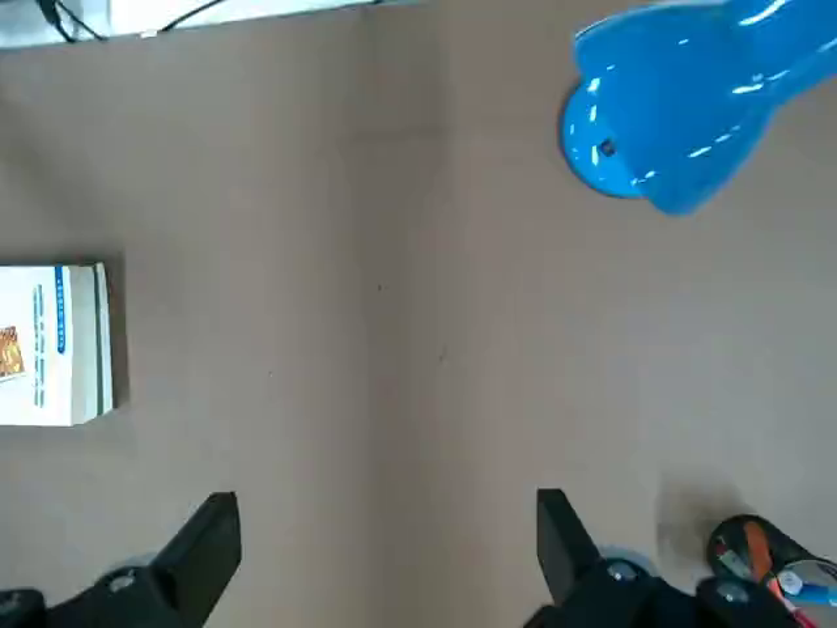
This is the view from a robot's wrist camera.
depth of the blue desk lamp near (680,113): 234 mm
required lateral move for the blue desk lamp near (680,113): right
